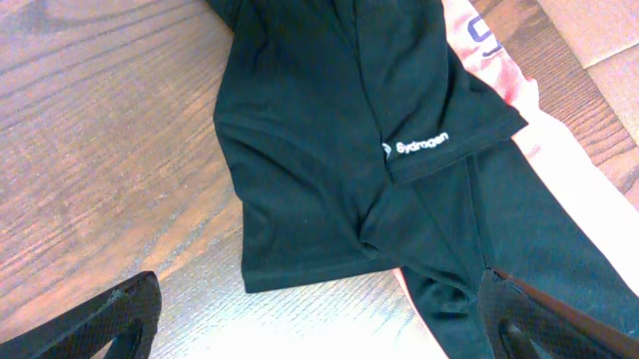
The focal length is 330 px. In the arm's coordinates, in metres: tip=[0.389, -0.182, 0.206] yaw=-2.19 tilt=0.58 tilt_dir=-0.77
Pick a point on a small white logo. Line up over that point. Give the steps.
Small white logo: at (421, 144)
Going straight down, the gripper lands at: (294, 247)
Error right in the picture ~ 0.115 m
Error up in the picture ~ 0.097 m
Picture right, in the arm's axes = (cos(yaw), sin(yaw)) = (cos(-2.19), sin(-2.19)) = (-0.580, -0.814)
Picture up, in the arm's axes = (-sin(yaw), cos(yaw)) = (0.814, -0.580)
Move = error right * picture right + error up * picture up = 0.115 * (-0.580, -0.814) + 0.097 * (0.814, -0.580) = (0.012, -0.150) m
Goal = tip + move = (0.389, -0.182) + (0.012, -0.150) = (0.401, -0.332) m
Length of the move = sqrt(0.012**2 + (-0.150)**2) = 0.150 m
Lined up to begin with (within 0.02 m)? 0.150 >= 0.02, so no
